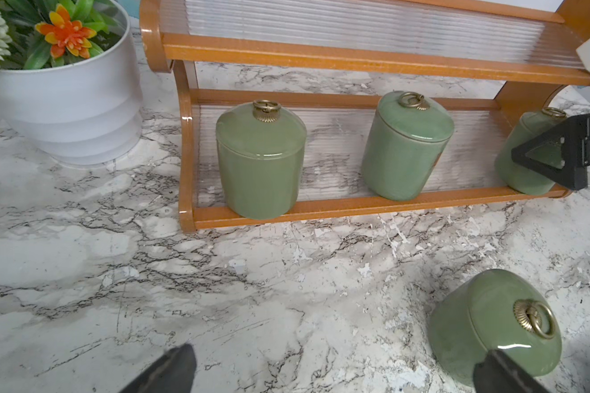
the end green canister at 507,165 left/right of gripper	right
the end green canister at 507,165 range from camera	15 inches
